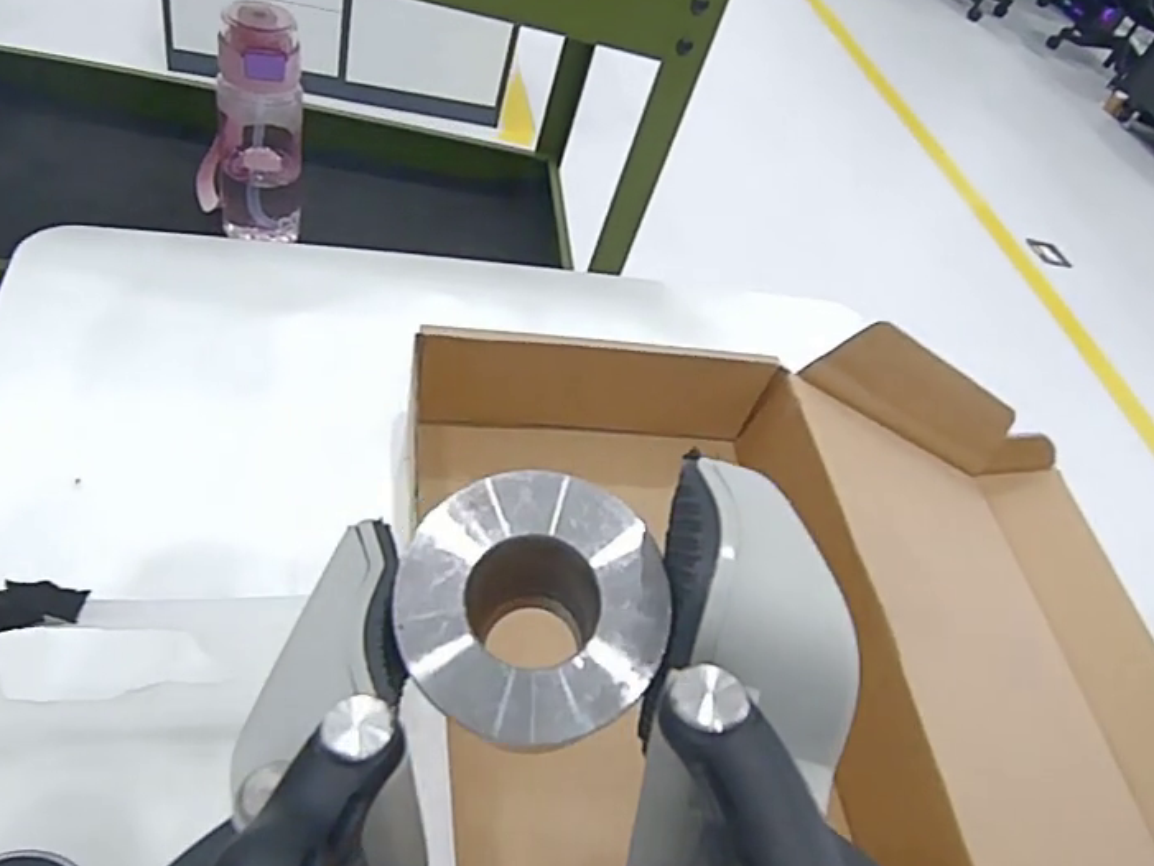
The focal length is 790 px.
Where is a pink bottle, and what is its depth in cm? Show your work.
Location: (254, 162)
Opposite edges: (219, 120), (301, 121)
Apparent size = √((301 - 219)² + (121 - 120)²) = 82 px
True size ≈ 7.3 cm
Depth = focal length × true size / apparent size = 790 × 7.3 / 82 = 70.3 cm
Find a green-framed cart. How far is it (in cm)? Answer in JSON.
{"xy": [107, 132], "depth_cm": 84.2}
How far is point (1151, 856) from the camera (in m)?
0.406
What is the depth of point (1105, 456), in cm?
166.1
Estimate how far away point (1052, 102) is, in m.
3.031
